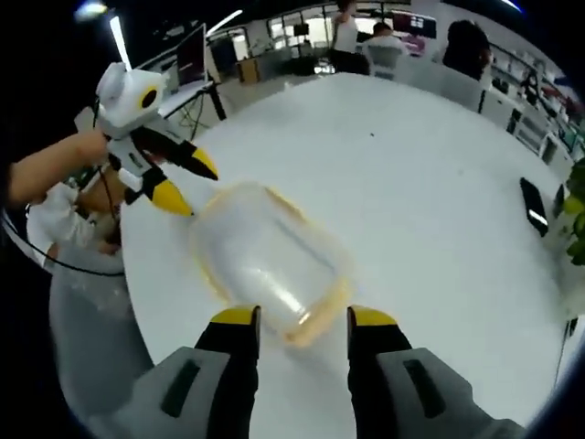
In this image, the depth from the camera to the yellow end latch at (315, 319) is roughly 7.4 inches.
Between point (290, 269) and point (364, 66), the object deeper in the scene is point (364, 66).
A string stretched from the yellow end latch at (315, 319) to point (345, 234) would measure 4.4 inches.
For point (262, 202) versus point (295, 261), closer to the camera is point (295, 261).
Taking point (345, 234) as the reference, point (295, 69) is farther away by 142.7 inches.
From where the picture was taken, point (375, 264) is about 8.4 inches away.
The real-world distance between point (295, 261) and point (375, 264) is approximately 3.8 inches.
